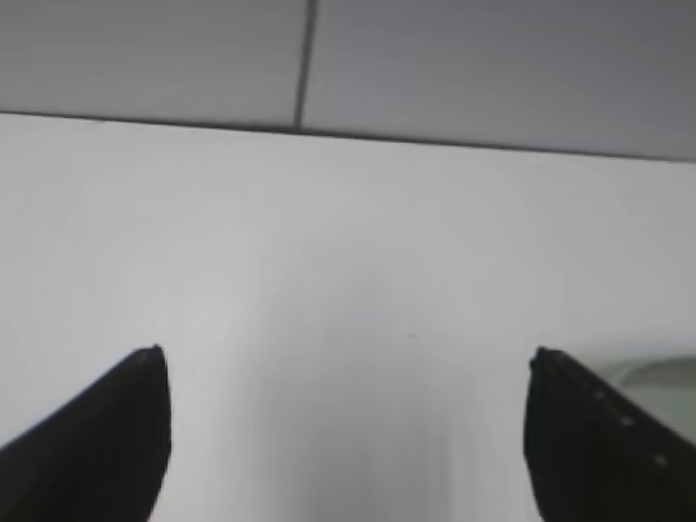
The distance from the camera to the spot at (556, 81) is thirty-nine centimetres.
From the viewpoint of this photo, the spot at (362, 397) is thirty-nine centimetres away.
The spot at (244, 70) has a depth from the camera of thirty-seven centimetres.
Looking through the camera, the spot at (168, 346) is about thirty-eight centimetres away.
The depth of the spot at (413, 361) is forty centimetres.
The distance between the camera and the spot at (405, 227) comes out to forty-one centimetres.
